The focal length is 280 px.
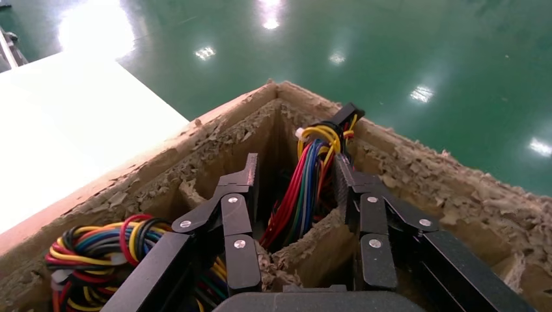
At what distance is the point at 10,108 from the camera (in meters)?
0.58

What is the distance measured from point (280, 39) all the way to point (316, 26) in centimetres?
34.3

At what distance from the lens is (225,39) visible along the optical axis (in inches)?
79.23

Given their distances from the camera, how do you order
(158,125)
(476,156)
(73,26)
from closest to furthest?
1. (158,125)
2. (476,156)
3. (73,26)

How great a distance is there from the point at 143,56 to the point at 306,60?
106.4 cm

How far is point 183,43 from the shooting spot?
1.94 metres

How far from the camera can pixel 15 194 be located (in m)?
0.46

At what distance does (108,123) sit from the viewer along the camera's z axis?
574 millimetres

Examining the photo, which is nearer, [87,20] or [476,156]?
[476,156]

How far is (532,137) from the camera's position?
1.55 metres

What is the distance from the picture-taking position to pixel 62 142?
53.3 cm

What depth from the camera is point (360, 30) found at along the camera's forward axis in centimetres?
218.6

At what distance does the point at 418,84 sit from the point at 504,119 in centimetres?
51.5

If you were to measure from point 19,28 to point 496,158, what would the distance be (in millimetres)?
3086

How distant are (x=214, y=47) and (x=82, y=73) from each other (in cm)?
139.4

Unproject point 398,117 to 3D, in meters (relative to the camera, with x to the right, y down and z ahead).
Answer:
(0.673, -0.229, 1.584)

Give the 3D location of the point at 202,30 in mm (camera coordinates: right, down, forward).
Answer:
(-554, -937, 2065)

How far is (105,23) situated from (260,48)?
3.885 ft

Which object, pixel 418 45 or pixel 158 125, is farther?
pixel 418 45

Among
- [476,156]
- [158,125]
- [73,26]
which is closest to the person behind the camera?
[158,125]

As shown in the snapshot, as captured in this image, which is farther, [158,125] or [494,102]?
[494,102]

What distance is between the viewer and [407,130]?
152.3cm

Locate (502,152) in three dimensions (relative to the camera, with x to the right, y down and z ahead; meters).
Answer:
(1.171, -0.033, 1.467)
